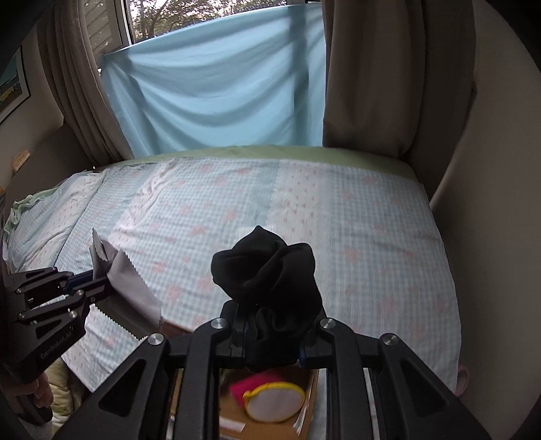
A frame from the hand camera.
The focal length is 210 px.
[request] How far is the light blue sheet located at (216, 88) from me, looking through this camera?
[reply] Its depth is about 811 mm.
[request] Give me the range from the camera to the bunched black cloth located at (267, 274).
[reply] Depth: 90 mm.
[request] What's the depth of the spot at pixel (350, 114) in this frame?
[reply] It's about 648 mm away.
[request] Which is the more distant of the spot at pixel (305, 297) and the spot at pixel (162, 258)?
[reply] The spot at pixel (162, 258), I'd say.
